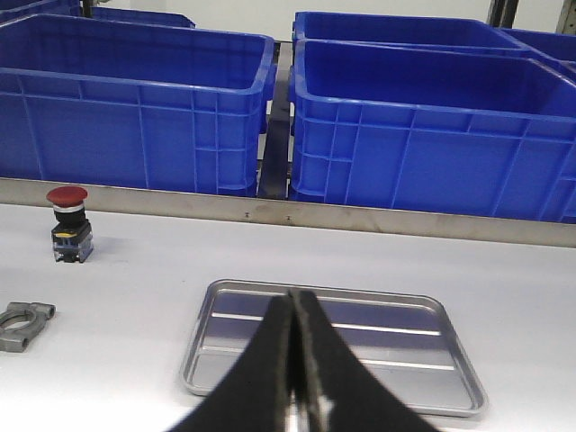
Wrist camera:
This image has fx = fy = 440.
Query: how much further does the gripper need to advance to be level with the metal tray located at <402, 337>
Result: 24.5 centimetres.
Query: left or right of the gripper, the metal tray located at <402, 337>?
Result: Right.
